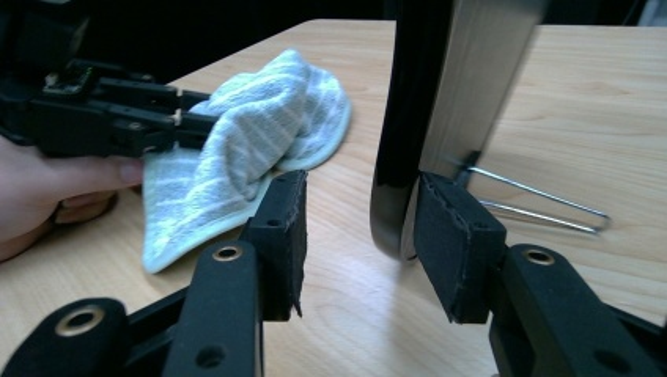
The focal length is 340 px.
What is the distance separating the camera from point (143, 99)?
240 millimetres

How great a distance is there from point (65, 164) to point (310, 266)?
6.29 inches

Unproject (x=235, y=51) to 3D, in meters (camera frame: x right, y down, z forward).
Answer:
(-0.347, -0.489, 1.212)

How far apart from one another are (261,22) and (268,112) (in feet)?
3.902

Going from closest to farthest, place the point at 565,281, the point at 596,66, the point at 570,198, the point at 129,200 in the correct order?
1. the point at 565,281
2. the point at 570,198
3. the point at 129,200
4. the point at 596,66

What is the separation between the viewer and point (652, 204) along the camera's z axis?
0.601 ft

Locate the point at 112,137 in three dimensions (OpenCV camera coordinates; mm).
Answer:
(-126, -29, 195)

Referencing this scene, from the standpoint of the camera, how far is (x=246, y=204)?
0.208 meters

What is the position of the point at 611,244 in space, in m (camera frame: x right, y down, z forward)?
(0.138, 0.028, 0.168)

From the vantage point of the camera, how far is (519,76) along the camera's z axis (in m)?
0.326

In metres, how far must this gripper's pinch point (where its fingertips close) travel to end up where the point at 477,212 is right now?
0.041

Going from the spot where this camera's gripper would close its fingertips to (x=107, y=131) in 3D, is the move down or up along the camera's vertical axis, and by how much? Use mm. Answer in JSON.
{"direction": "up", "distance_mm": 39}

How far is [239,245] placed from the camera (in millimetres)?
72

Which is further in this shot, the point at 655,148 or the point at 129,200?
the point at 129,200

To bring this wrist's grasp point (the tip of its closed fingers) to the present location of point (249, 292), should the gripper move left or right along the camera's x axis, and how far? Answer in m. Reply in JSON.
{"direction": "left", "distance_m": 0.023}

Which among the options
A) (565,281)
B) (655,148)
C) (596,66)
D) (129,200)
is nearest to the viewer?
(565,281)

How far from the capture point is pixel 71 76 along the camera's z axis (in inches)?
7.97

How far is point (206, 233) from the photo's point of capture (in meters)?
0.188

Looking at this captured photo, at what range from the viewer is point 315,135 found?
0.890 ft

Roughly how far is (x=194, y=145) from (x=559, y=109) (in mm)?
278

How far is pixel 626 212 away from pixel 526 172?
0.181ft

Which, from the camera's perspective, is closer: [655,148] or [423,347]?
[423,347]

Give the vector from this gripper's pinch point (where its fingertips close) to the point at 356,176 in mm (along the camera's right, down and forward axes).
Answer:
(8, -15, 132)

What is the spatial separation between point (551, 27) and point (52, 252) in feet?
1.803

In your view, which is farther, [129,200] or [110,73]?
[129,200]

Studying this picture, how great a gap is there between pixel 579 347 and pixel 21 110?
0.243m

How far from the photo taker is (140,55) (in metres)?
0.982
